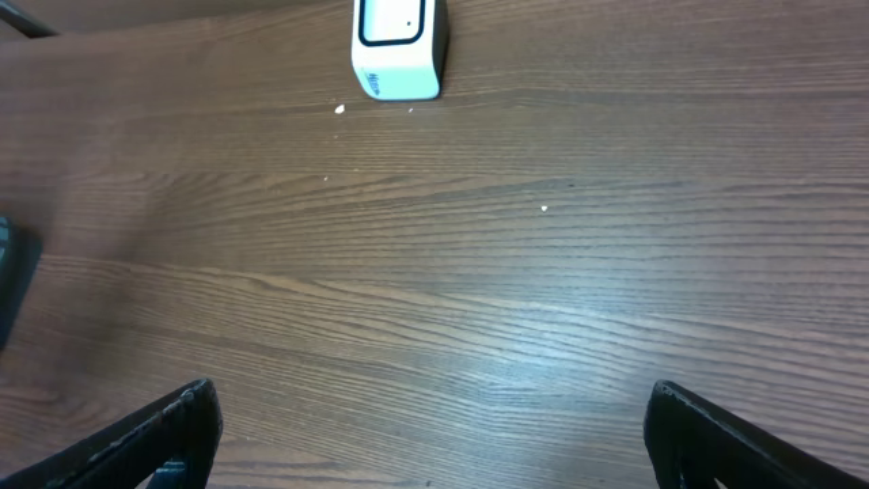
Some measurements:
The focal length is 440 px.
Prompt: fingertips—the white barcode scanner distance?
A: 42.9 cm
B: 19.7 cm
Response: A

